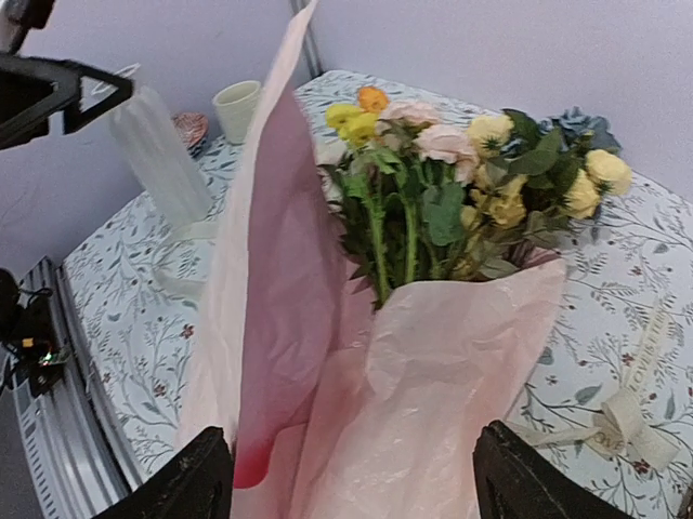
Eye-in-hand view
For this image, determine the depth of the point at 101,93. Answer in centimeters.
26.7 centimeters.
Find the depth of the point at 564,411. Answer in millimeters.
267 millimeters.
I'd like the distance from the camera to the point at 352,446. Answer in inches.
9.8 inches.
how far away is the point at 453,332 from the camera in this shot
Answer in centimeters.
29.8 centimeters.
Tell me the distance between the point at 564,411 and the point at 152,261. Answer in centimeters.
53.6 centimeters.
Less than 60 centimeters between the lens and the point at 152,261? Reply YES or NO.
YES.
